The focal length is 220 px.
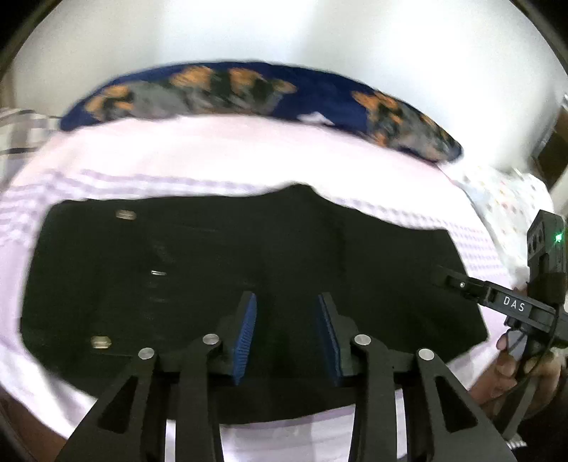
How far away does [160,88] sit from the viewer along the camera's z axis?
293mm

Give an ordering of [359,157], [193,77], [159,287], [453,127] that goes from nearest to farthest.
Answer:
[159,287]
[193,77]
[359,157]
[453,127]

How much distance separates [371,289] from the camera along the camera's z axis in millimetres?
218

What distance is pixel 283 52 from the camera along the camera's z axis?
38.4cm

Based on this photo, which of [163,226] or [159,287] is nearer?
[159,287]

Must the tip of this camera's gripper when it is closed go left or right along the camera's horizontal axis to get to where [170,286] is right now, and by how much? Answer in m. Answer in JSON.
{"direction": "left", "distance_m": 0.093}

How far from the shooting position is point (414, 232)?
29.7cm

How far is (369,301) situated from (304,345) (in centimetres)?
8.4

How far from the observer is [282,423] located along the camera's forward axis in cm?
13.2

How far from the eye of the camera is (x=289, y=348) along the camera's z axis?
0.540ft

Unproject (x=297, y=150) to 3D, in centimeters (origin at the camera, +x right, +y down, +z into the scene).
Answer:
(2.2, -15.6, 35.9)

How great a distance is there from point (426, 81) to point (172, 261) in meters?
0.765

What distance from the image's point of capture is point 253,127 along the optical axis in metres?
0.372

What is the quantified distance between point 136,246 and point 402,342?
0.278m

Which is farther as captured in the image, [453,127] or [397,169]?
[453,127]

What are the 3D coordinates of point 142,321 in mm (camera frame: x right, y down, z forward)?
(-114, 65, 141)

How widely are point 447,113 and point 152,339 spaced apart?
0.919m

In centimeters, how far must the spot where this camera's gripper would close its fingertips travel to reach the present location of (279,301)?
5.8

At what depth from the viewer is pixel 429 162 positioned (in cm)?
55.9

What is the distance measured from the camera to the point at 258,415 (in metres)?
0.127

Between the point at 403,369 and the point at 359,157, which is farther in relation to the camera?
the point at 359,157

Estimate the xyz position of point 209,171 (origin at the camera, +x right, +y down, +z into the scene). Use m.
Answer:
(-0.103, -0.095, 0.278)

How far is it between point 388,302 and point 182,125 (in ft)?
1.378

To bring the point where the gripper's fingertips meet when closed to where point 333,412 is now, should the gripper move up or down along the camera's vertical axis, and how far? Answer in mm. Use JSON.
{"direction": "down", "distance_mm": 111}

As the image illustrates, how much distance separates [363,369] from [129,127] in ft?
1.545

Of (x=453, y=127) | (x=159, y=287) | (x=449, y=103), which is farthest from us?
(x=453, y=127)

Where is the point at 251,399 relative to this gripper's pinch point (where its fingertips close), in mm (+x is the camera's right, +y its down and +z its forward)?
(-25, 86, 2)
